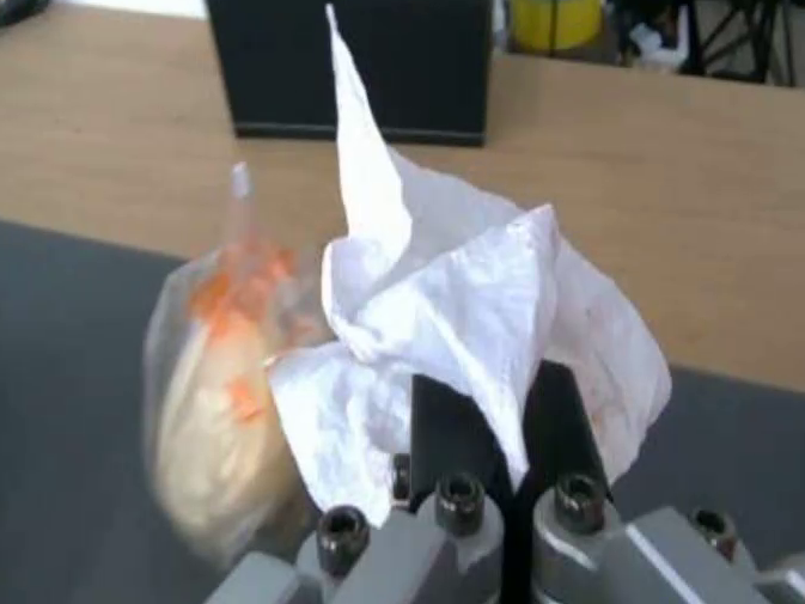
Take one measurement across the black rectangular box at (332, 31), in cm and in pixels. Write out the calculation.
Physical span: about 20.2 cm
Opposite edges: (213, 31), (489, 31)
Apparent span = 489 - 213 = 276 px
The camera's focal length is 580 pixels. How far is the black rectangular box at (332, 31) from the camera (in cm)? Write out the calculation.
Depth = focal length * physical span / apparent span = 580 * 20.2 / 276 = 42.4 cm
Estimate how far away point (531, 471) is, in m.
0.105
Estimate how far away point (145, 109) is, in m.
0.508
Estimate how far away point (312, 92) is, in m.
0.446
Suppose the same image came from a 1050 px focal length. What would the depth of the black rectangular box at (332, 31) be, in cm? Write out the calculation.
Depth = focal length * physical span / apparent span = 1050 * 20.2 / 276 = 76.8 cm
